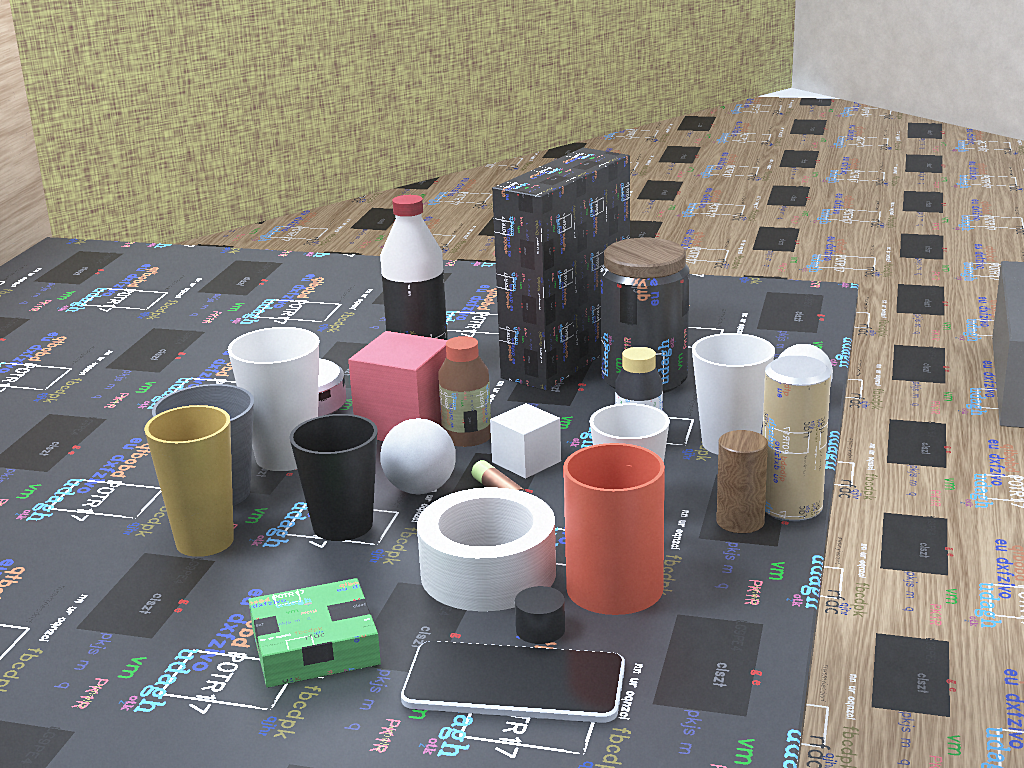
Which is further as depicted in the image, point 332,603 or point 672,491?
point 672,491

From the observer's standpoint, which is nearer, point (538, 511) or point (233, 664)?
point (233, 664)

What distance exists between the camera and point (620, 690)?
1015 mm

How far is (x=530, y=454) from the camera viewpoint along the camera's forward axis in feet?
4.28

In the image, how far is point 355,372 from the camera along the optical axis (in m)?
1.37

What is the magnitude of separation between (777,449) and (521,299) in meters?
0.35

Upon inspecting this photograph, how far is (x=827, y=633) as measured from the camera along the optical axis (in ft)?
7.86

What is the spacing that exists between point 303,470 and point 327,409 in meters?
0.24

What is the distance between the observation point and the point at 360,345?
1597 millimetres

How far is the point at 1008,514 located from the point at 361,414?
5.661 feet

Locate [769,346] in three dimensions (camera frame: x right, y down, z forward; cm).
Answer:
(23.4, -3.4, 132.0)

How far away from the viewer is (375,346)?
1.39m

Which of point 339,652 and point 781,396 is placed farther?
point 781,396

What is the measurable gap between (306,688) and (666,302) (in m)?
0.56

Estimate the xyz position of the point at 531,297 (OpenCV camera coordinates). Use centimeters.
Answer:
(1.9, -8.6, 143.9)

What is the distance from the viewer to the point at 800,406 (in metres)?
1.17

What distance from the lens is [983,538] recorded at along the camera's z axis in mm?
2644
